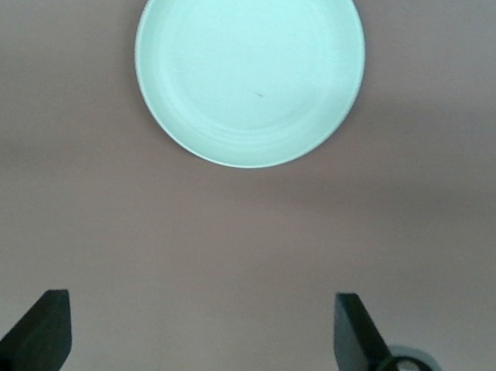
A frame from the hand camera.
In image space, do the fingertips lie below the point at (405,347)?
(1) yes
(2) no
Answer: 2
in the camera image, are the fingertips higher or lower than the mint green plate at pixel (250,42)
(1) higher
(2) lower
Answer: 2
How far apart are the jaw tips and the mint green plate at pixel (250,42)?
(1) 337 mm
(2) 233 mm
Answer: 1
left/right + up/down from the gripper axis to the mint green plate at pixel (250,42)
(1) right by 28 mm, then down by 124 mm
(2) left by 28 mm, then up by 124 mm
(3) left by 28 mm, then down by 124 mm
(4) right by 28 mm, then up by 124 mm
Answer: 4
